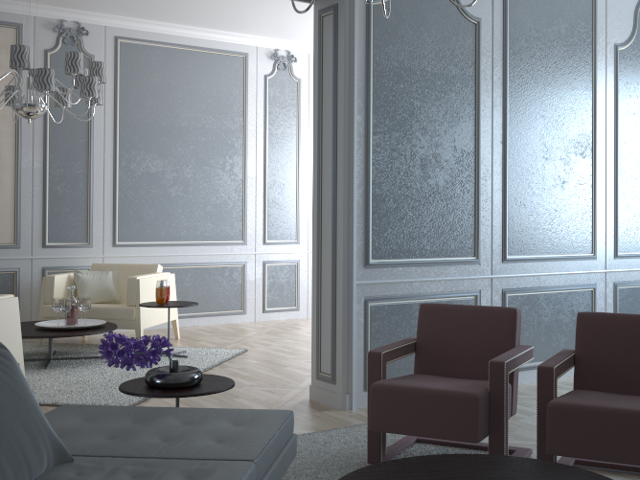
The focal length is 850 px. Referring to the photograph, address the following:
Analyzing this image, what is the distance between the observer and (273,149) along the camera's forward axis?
27.3 ft

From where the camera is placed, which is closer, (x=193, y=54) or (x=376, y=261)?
(x=376, y=261)

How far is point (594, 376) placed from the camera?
3.33 m

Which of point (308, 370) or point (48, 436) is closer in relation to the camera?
point (48, 436)

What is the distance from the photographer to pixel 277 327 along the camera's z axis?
25.8 ft

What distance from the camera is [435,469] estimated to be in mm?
2592

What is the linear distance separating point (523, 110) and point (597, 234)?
1.02 meters

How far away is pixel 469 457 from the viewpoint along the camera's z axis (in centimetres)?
272

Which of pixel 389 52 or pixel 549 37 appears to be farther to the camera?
pixel 549 37

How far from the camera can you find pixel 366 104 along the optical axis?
177 inches

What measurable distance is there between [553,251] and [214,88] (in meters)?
3.96

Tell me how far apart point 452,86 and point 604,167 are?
1.38 meters

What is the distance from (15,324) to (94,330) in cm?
91

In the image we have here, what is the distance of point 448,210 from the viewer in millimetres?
4804

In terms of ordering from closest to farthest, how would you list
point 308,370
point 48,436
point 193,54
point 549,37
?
1. point 48,436
2. point 549,37
3. point 308,370
4. point 193,54

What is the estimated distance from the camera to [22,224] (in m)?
7.13

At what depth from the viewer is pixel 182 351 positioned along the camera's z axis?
6.31 metres

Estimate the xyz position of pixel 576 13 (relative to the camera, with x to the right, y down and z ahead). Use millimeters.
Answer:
(1650, -1456, 5334)

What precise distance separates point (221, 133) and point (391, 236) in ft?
12.5

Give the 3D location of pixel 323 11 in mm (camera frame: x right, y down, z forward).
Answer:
(18, -1235, 4566)

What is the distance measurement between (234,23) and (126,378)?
143 inches

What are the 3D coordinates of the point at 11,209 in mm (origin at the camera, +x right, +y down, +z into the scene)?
(-2507, -254, 7081)

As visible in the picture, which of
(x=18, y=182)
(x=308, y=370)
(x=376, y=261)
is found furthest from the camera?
(x=18, y=182)
